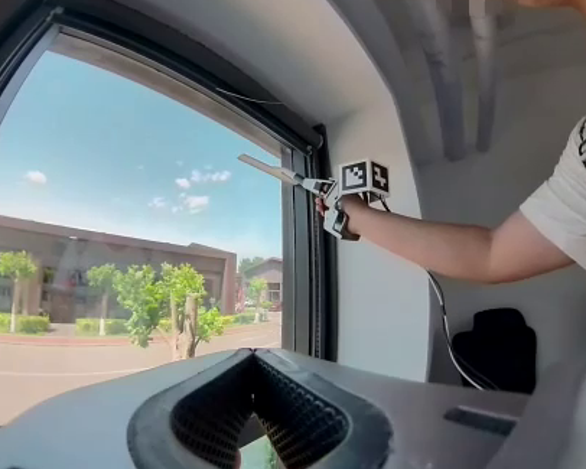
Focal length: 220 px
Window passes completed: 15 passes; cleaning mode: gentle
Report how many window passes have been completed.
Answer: 15 window passes have been completed.
What distance separates the surface at (319, 248) from the camera in cm?
Answer: Approximately 67.6cm.
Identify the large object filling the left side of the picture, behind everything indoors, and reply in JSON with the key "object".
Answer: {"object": "window"}
Which is further off, the spot seen at (273, 171) or the surface at (309, 146)?
Answer: The surface at (309, 146).
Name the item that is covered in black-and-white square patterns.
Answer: It is a marker cube with printed fiducial tags.
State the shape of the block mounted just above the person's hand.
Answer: It is shaped like a cube.
Is the surface at (277, 57) located more distant from the camera compared to the surface at (87, 178)? (Y/N)
Answer: Y.
